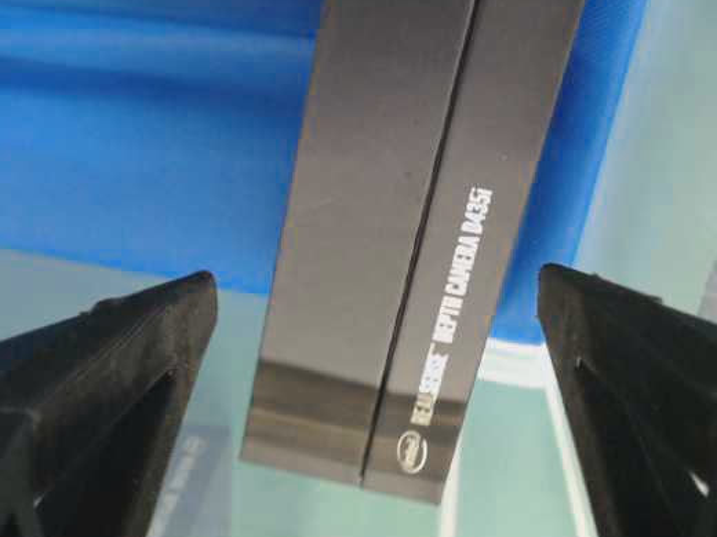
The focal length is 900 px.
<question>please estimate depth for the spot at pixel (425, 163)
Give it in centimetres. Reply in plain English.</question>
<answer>The camera sees the spot at pixel (425, 163) at a depth of 19.2 cm.</answer>
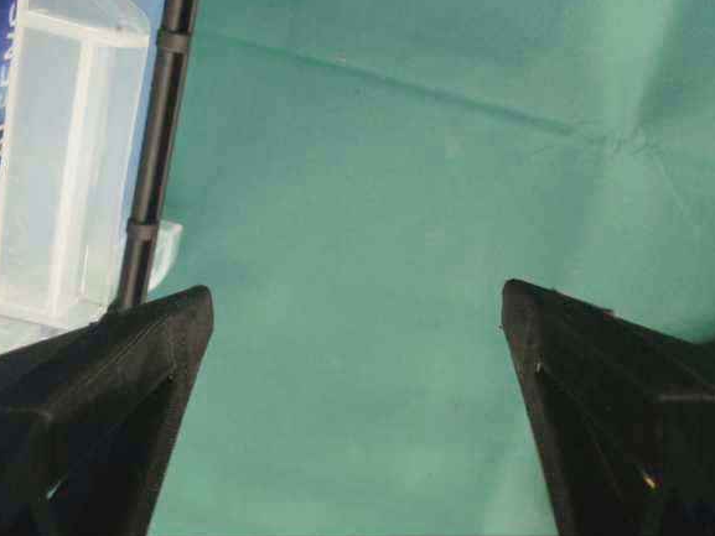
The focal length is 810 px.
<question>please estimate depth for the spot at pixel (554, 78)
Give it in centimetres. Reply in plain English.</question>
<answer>The camera sees the spot at pixel (554, 78) at a depth of 31.8 cm.</answer>
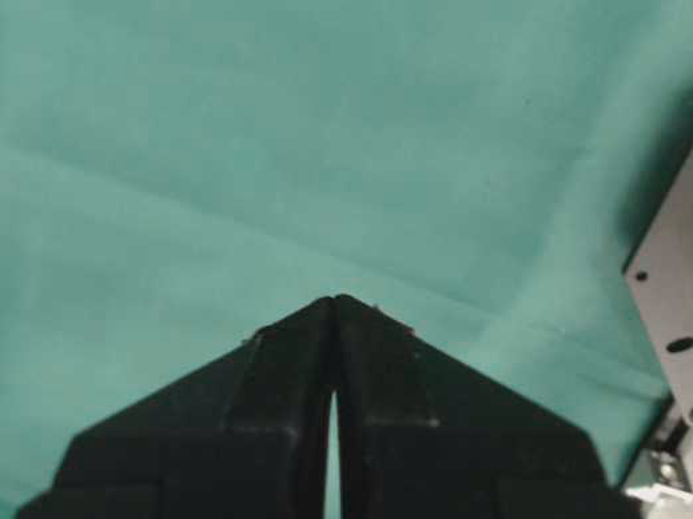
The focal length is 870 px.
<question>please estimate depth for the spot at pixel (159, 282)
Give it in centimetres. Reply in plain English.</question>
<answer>The camera sees the spot at pixel (159, 282) at a depth of 44.2 cm.</answer>
